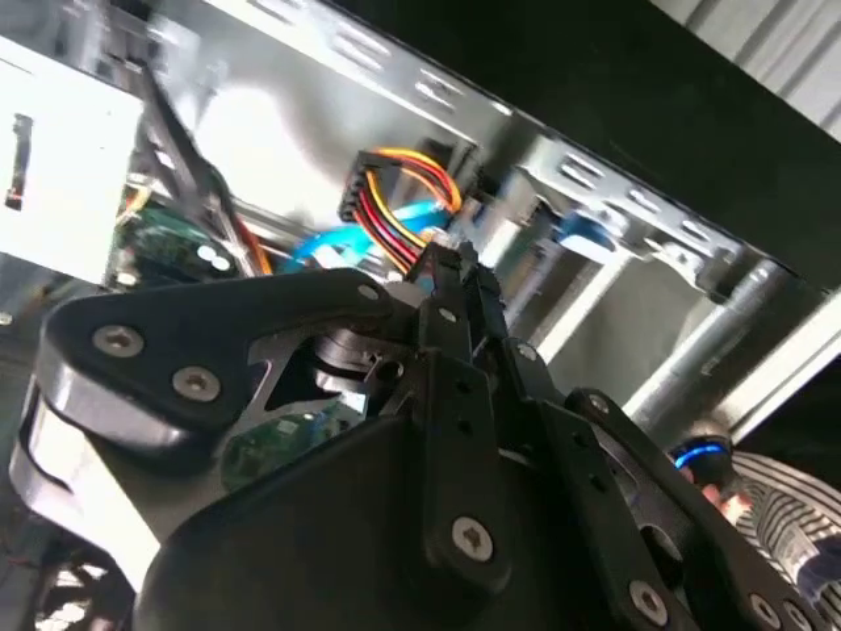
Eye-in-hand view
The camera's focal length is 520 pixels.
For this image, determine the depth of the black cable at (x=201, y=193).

19.5 centimetres

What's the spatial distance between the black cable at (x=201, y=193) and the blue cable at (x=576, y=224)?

13.6 centimetres

